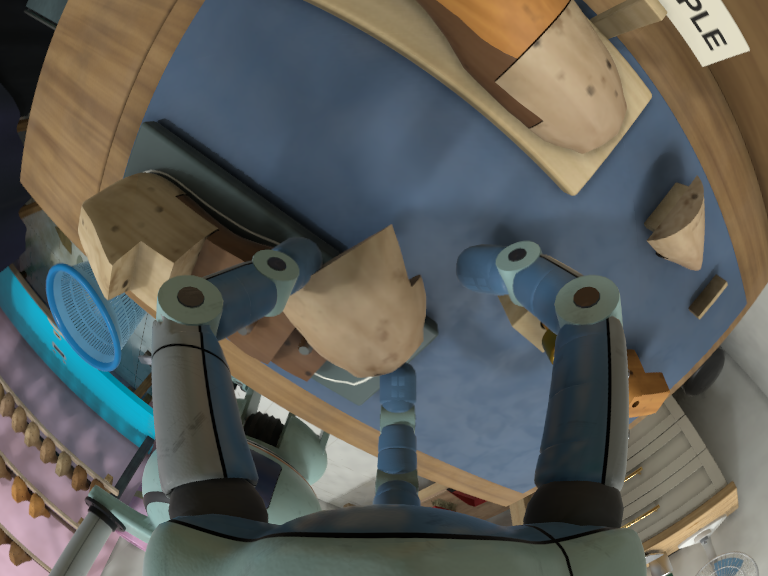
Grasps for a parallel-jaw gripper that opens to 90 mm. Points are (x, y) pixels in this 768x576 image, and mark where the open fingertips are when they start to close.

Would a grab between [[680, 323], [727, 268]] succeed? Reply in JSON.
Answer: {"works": true}

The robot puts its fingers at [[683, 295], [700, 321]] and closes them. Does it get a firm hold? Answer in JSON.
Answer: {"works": true}

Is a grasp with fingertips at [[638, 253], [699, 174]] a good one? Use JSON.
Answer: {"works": true}

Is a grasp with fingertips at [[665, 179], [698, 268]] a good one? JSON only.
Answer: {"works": true}

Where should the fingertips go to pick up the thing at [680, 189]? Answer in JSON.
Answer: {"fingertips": [[664, 274], [702, 164]]}

